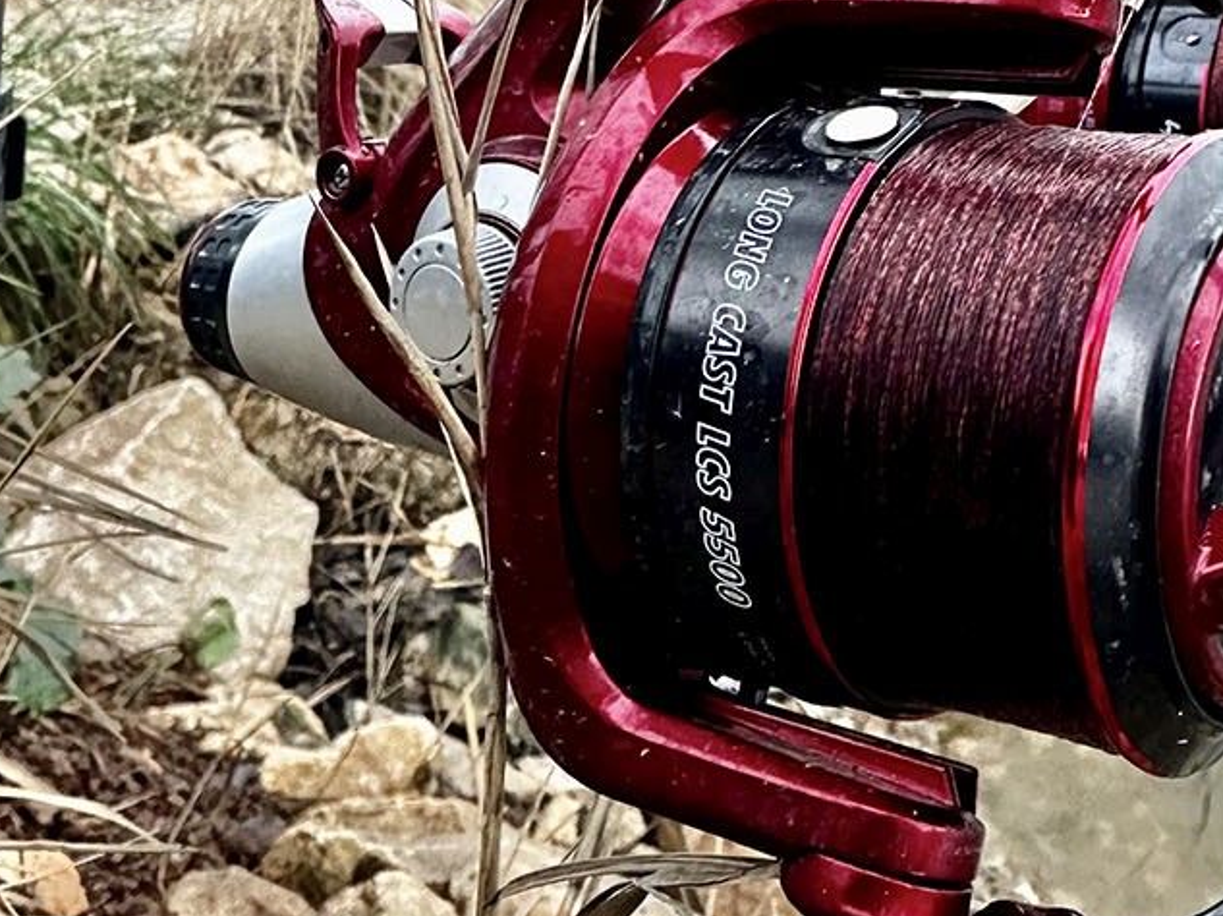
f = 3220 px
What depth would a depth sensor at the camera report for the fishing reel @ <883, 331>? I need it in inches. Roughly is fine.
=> about 15 inches
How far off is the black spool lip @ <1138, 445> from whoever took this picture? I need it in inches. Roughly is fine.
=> about 15 inches
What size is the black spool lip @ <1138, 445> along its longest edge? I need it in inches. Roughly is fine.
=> about 3 inches
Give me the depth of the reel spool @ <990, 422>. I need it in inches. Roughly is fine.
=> about 15 inches
